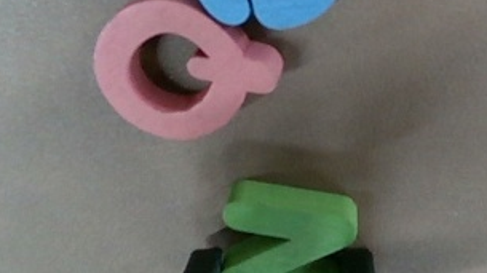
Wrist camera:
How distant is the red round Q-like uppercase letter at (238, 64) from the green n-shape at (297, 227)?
4.4 cm
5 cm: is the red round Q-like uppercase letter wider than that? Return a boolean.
false
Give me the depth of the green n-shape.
14.6 cm
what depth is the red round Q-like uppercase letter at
12.8 cm
